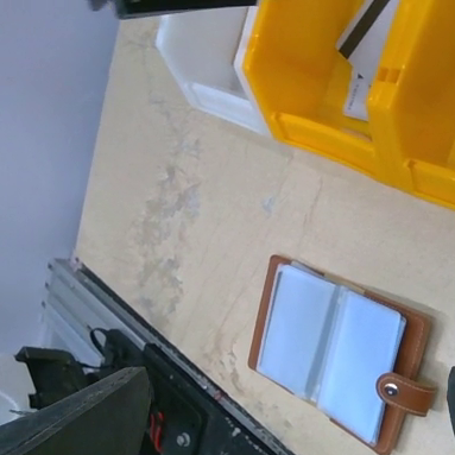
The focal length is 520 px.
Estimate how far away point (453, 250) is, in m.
0.33
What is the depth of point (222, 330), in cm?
49.0
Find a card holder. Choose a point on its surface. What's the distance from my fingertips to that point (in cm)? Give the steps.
Where the fingertips would meet: at (295, 383), depth ≈ 14.8 cm
Card holder: at (353, 335), depth ≈ 37.2 cm
Ahead = object depth - fingertip depth = 37.2 - 14.8 = 22.4 cm
Right of the fingertips ≈ 3.9 cm
Down from the fingertips ≈ 0.5 cm
Total distance = √(ahead² + right² + down²) = √(22.4² + 3.9² + 0.5²) = 22.7 cm
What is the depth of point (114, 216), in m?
0.63
